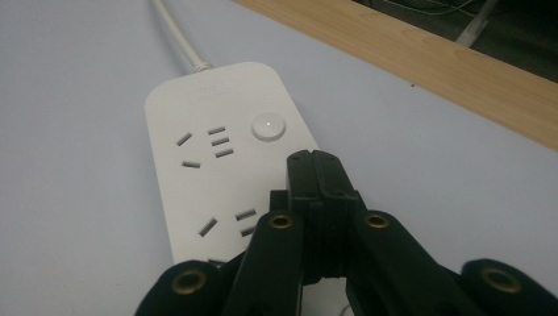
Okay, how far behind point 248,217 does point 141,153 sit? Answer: Approximately 52 millimeters
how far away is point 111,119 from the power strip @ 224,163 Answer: Approximately 98 millimeters
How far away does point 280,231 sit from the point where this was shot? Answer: Approximately 67 millimeters
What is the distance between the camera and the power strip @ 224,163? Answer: Approximately 119 millimeters
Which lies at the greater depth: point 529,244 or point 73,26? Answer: Point 73,26
